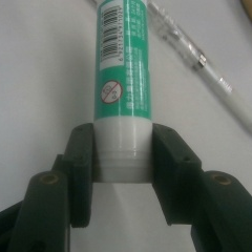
(1) How much distance separates the camera from pixel (x=164, y=19)?
Solution: About 18.4 cm
(2) nearer the camera? pixel (x=213, y=202) or the glue stick located at (x=121, y=79)
Solution: Pixel (x=213, y=202)
(3) Range to pixel (x=185, y=210)?
Solution: About 7.2 cm
(4) How big is the depth gap between pixel (x=15, y=98) and pixel (x=106, y=132)?
Solution: About 4.1 cm
(5) Give me the range from the camera to pixel (x=125, y=72).
Solution: About 8.2 cm
(6) At what distance from the camera does pixel (x=44, y=131) appear?
Solution: About 12.3 cm
(7) If you measured straight from pixel (x=106, y=132) to the glue stick located at (x=121, y=79) with a ruler, what would you get?
Solution: About 2.0 cm
(8) Now find how far pixel (x=44, y=131) is from pixel (x=164, y=19).
Solution: About 13.1 cm
